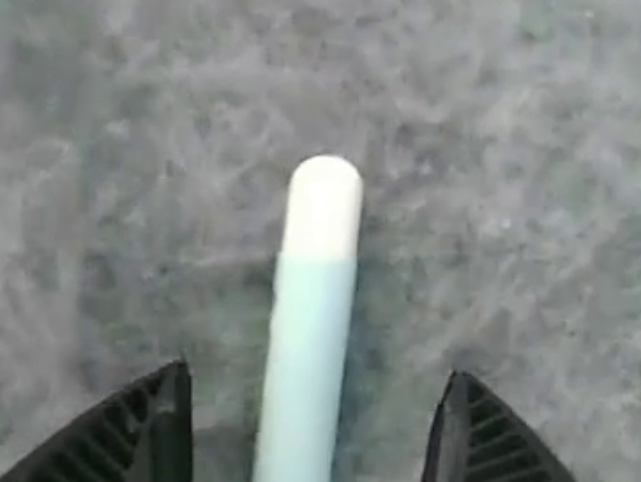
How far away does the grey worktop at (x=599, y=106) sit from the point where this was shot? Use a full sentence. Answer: Measured from the camera, the grey worktop at (x=599, y=106) is 12.6 centimeters away.
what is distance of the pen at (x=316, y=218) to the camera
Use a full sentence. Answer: The depth of the pen at (x=316, y=218) is 12.3 centimeters.
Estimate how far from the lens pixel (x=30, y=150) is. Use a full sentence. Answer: From where the picture was taken, pixel (x=30, y=150) is about 12.7 centimeters away.
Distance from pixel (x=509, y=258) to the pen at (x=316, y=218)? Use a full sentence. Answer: The distance of the pen at (x=316, y=218) from pixel (x=509, y=258) is about 3.1 centimeters.
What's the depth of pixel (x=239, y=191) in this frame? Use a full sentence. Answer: From the lens, pixel (x=239, y=191) is about 12.8 centimeters away.
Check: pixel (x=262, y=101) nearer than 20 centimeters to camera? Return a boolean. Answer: True
